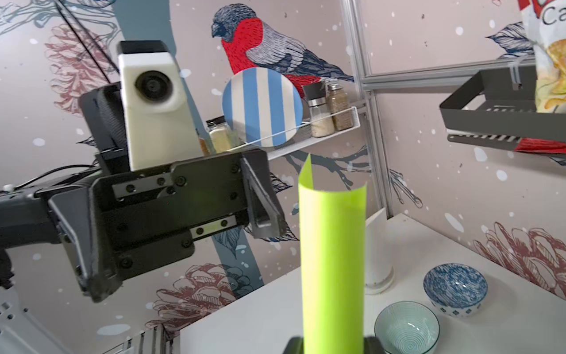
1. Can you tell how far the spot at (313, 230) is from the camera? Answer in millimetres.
73mm
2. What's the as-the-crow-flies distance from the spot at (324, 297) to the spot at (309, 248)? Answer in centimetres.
1.2cm
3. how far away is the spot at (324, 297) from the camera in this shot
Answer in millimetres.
73mm
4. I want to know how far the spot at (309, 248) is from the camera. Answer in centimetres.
7.4cm
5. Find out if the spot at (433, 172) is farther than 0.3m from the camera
yep
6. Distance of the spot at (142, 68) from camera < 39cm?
yep
